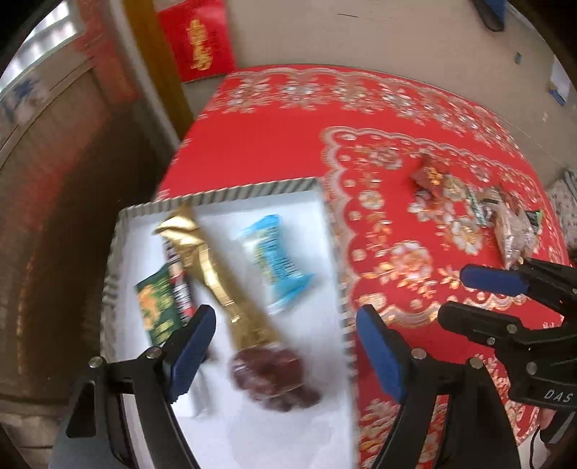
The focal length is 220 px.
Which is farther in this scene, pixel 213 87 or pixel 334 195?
pixel 213 87

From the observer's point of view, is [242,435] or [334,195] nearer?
[242,435]

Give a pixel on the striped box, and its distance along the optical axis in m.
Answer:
[252, 189], 0.203 m

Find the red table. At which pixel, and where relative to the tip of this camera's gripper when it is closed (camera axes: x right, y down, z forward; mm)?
(274, 144), offset (-13, -177, 147)

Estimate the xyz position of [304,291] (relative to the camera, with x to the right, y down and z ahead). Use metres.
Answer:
(0.017, 0.038, 0.193)

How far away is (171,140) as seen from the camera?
0.544 m

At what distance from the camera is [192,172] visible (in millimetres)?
266

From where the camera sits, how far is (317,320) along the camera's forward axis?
0.183 meters

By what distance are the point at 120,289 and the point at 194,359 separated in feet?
0.565

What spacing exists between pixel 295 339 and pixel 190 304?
0.098 meters

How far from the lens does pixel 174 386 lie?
6.1 cm

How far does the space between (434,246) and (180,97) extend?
2.282ft

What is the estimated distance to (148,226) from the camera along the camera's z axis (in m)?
0.227

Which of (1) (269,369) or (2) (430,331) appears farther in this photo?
(2) (430,331)

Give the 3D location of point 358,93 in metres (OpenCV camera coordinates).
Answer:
(0.143, -0.302, 0.338)

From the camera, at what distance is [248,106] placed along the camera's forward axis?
1.075ft

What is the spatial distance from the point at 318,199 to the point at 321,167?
66 millimetres

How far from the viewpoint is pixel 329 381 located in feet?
0.526

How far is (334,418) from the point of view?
145 mm
